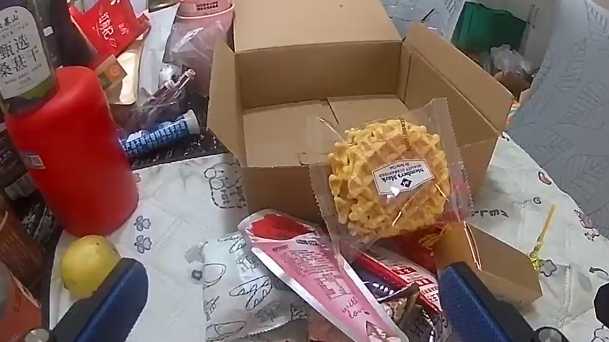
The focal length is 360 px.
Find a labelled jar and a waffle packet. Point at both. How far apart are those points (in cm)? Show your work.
Labelled jar: at (12, 38), depth ≈ 18.6 cm
Waffle packet: at (385, 184), depth ≈ 22.9 cm
Gap across the image ≈ 28.1 cm
Depth gap = 22.9 − 18.6 = 4.3 cm
Total distance = √(gap across the image² + depth gap²) = √(28.1² + 4.3²) = 28.4 cm
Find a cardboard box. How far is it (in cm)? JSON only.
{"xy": [321, 90], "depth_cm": 48.6}
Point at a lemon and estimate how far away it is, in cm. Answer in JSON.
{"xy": [90, 265], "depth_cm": 24.3}
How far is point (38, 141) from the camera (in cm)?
23.3
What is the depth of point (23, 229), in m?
0.251
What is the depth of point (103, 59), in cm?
36.6
